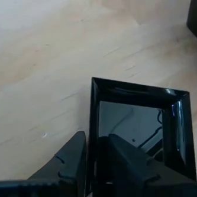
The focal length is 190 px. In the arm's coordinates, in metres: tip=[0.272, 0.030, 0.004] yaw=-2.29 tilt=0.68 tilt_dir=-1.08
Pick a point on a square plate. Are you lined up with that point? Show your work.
Square plate: at (141, 126)
Going straight down, the gripper lands at: (98, 141)
Offset right in the picture ≈ 0.026 m
Offset up in the picture ≈ 0.008 m
Picture right, in the arm's axes = (cos(yaw), sin(yaw)) = (cos(-2.29), sin(-2.29)) = (-0.659, -0.752)
Picture up, in the arm's axes = (-sin(yaw), cos(yaw)) = (0.752, -0.659)
Move = offset right × picture right + offset up × picture up = 0.026 × (-0.659, -0.752) + 0.008 × (0.752, -0.659) = (-0.011, -0.025) m
Target = tip + move = (0.272, 0.030) + (-0.011, -0.025) = (0.261, 0.005) m
Distance to move = √((-0.011)² + (-0.025)²) = 0.027 m
Lined up (within 0.02 m)? 0.027 ≥ 0.02, so no
